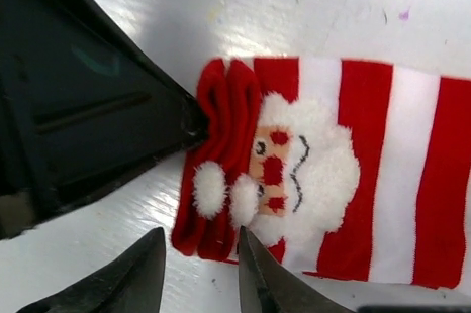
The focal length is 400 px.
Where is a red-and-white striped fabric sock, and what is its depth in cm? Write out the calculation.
Position in the image: (373, 172)
Edges: (349, 279), (380, 62)
Size in pixels = √((380 - 349)² + (279 - 62)²) = 219 px
Real size ≈ 8.6 cm
Depth = focal length · real size / size in pixels = 400 · 8.6 / 219 = 15.7 cm
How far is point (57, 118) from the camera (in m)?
0.112
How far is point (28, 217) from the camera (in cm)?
8.9
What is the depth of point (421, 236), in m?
0.152
